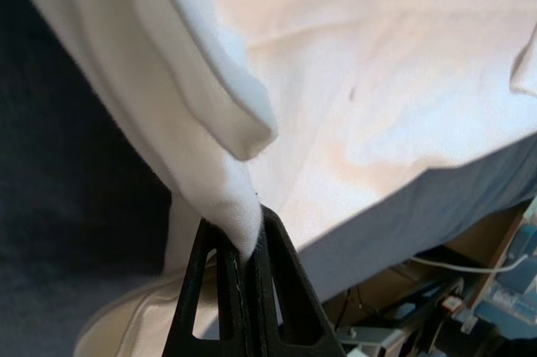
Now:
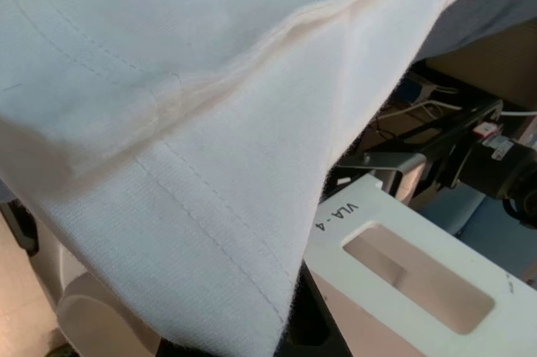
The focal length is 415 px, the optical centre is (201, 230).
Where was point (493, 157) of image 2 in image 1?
[462, 330]
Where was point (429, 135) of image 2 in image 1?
[405, 311]
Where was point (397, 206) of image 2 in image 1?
out of view
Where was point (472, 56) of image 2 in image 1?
hidden
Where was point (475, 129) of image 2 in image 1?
[444, 303]
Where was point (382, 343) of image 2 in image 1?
out of view
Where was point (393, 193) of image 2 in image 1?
out of view
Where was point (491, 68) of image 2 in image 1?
hidden
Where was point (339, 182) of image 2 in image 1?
out of view
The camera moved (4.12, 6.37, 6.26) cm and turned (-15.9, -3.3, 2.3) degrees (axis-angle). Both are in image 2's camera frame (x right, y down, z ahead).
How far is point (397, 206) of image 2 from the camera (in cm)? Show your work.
Match in image 1: out of view, so can't triangulate
Depth by eye ≈ 45.7 cm
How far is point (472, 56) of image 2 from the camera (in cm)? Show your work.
Match in image 1: hidden, so can't triangulate
Depth by eye ≈ 114.9 cm
